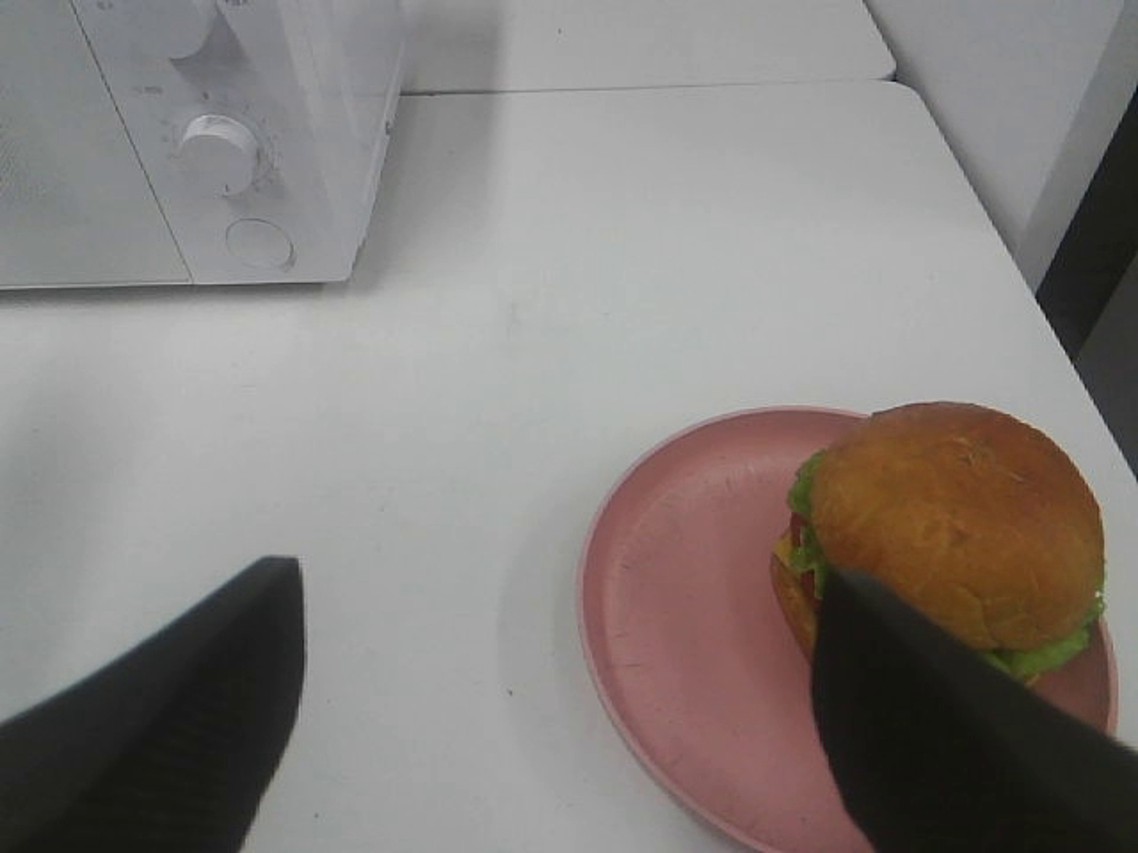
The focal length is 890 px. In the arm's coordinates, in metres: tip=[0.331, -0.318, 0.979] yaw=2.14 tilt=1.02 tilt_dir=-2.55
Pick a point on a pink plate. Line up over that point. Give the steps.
Pink plate: at (685, 622)
Where the gripper would land: below the image
Error right in the image ≈ 0.049 m
Error up in the image ≈ 0.105 m
Image right, in the arm's axes = (cos(yaw), sin(yaw)) = (cos(2.14), sin(2.14)) = (-0.539, 0.842)
Image up, in the arm's axes = (-sin(yaw), cos(yaw)) = (-0.842, -0.539)
Move = error right × image right + error up × image up = 0.049 × (-0.539, 0.842) + 0.105 × (-0.842, -0.539) = (-0.115, -0.015) m
New position = tip + move = (0.331, -0.318) + (-0.115, -0.015) = (0.216, -0.333) m
Distance to move = √((-0.115)² + (-0.015)²) = 0.116 m
Lined up before the move (within 0.02 m)? 0.116 ≥ 0.02, so no
